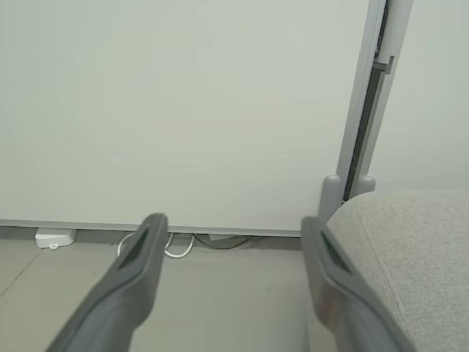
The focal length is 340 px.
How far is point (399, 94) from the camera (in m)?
0.67
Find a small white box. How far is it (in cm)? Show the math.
Pixel: (51, 238)
Endpoints: (35, 238), (73, 239)
Size in the image = √((73 - 35)² + (239 - 238)²) = 38 px
True size ≈ 9.9 cm
Distance = focal length × true size / size in the image = 340 × 9.9 / 38 = 88.6 cm
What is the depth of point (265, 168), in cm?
77.0
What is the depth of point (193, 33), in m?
0.63
